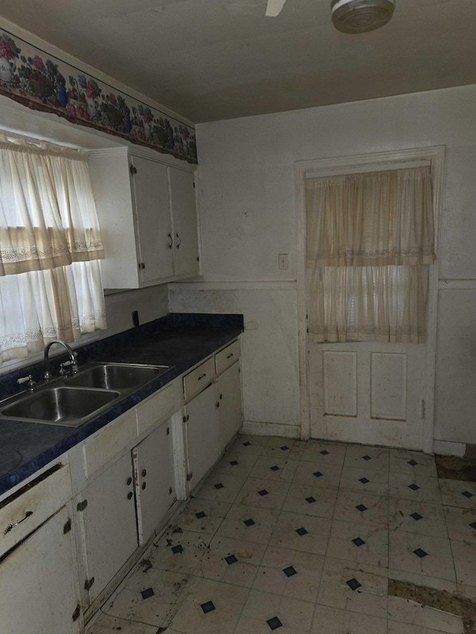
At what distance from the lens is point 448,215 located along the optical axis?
10.1ft

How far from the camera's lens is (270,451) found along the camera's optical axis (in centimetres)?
349

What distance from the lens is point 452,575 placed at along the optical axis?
2.16 meters

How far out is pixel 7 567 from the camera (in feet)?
4.85

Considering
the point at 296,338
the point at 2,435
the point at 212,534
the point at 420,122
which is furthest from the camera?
the point at 296,338

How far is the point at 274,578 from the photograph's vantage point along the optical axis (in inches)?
86.7

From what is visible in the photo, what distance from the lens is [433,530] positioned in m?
2.50

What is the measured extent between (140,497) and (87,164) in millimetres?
1873

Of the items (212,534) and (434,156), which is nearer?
(212,534)

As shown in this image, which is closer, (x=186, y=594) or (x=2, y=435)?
(x=2, y=435)

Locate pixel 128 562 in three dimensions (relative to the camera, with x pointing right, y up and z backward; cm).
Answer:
(-54, -122, -224)

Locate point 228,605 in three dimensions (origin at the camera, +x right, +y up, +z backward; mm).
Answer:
(-43, -1318, -2052)

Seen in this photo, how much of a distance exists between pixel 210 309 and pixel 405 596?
2.42 metres

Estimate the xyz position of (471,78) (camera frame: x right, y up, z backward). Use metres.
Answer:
(1.44, 1.47, -2.78)

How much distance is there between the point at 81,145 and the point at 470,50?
7.00 ft

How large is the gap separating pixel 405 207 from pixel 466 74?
84 cm

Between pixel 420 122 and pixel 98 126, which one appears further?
pixel 420 122

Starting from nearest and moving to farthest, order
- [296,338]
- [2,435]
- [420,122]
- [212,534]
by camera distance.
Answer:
[2,435] → [212,534] → [420,122] → [296,338]

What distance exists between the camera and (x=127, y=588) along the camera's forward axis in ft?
7.07

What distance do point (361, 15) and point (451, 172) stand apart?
1.85 metres

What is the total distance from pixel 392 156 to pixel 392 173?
11cm

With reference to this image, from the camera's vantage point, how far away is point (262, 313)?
3.63 m

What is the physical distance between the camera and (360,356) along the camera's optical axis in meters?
3.44
